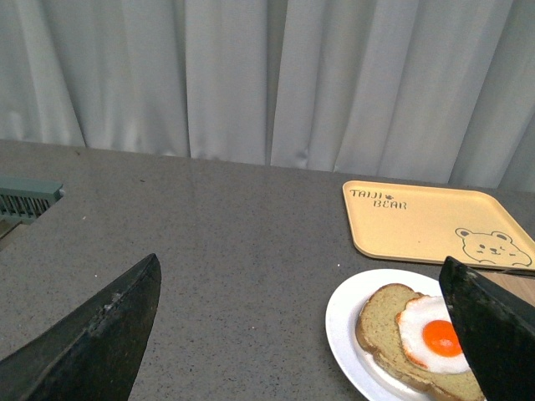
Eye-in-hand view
**How far does the plate at (376,384) sit to either side of the jaws?**
Right 10.1 centimeters

**Report the distance the plate at (376,384) lies ahead of the fingertips along the gripper's heading.**
11.9 centimeters

